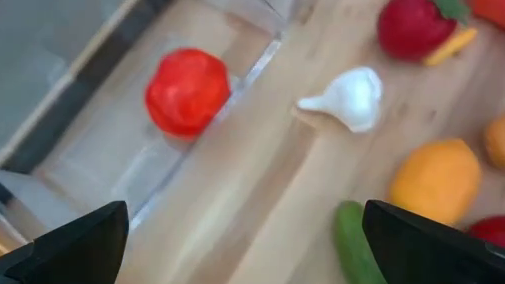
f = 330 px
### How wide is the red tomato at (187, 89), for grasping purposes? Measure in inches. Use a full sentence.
Measured across, the red tomato at (187, 89) comes to 2.5 inches.

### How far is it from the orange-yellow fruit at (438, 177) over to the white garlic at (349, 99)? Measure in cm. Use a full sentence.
The 3D distance between the orange-yellow fruit at (438, 177) and the white garlic at (349, 99) comes to 9.2 centimetres.

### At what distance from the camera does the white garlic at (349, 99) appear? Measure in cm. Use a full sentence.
In this image, the depth of the white garlic at (349, 99) is roughly 27.7 centimetres.

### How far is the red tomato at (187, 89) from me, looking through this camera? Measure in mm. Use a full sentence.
Relative to the camera, the red tomato at (187, 89) sits at a depth of 272 millimetres.

